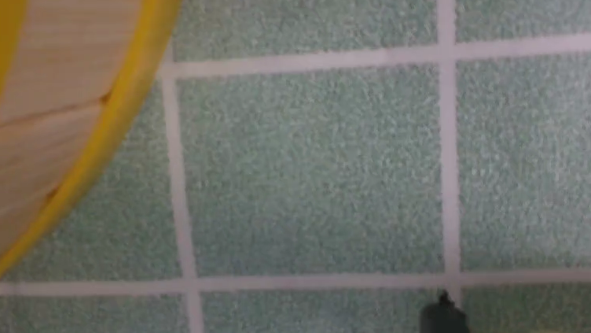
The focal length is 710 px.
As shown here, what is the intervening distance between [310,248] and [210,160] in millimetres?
25

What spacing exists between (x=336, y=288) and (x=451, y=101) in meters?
0.040

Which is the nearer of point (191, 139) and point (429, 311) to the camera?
point (429, 311)

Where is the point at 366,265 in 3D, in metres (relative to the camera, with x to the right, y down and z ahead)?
(0.013, 0.018, 0.131)

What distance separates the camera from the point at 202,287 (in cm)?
13.7

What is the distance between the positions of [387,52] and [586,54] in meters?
0.032

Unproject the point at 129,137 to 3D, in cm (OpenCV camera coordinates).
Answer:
(-3.1, -0.5, 13.3)

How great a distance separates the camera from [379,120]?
0.126m

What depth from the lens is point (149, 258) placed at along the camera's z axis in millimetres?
137

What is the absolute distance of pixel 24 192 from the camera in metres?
0.106

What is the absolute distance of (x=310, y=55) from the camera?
0.125 metres

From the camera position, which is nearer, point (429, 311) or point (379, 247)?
point (429, 311)

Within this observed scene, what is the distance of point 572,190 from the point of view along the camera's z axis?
0.407ft

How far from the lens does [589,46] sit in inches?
4.69

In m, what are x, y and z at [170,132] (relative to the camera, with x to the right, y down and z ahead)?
(-0.023, -0.006, 0.131)

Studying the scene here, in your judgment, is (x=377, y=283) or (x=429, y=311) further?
(x=377, y=283)

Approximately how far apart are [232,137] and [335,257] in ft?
0.096

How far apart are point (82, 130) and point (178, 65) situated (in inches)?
0.96

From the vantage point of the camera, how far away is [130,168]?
0.134m

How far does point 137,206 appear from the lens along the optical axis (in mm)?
135
